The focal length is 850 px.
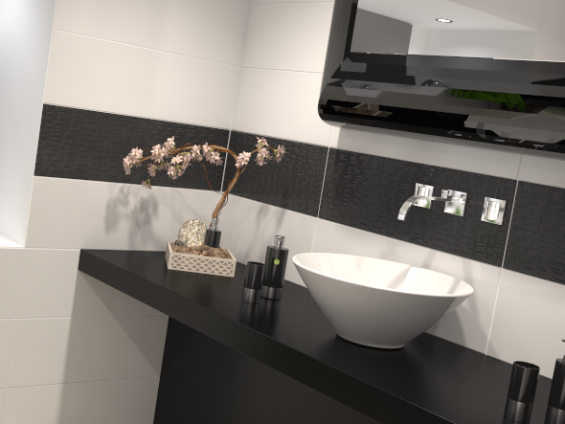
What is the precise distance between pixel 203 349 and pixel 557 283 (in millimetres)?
1553

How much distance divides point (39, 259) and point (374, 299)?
151 centimetres

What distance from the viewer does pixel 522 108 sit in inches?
93.5

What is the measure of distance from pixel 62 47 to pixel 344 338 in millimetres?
1557

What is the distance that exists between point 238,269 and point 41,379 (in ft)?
2.97

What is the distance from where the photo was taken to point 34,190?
10.6 ft

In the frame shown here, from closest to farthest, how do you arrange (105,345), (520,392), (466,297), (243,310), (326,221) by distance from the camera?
(520,392) → (466,297) → (243,310) → (326,221) → (105,345)

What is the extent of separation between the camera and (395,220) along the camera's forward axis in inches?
119

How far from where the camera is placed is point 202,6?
140 inches

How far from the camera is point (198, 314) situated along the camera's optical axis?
275 centimetres

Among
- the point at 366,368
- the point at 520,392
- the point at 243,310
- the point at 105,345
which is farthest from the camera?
the point at 105,345

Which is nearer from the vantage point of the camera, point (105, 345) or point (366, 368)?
point (366, 368)

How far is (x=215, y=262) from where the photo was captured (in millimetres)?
3302

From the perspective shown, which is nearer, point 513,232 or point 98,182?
point 513,232

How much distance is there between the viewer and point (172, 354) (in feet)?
12.1

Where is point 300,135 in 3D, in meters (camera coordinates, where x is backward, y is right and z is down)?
(-3.42, 0.07, -0.31)

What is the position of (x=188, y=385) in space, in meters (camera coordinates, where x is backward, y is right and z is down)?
(-3.59, -0.40, 0.73)

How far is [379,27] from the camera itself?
2758 mm

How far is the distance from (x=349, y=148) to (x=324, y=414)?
978 mm

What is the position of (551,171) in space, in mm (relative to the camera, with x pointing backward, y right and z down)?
(-2561, 801, -120)

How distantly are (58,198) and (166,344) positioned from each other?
85 cm

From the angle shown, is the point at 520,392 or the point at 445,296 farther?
the point at 445,296

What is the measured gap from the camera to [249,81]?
12.1 ft
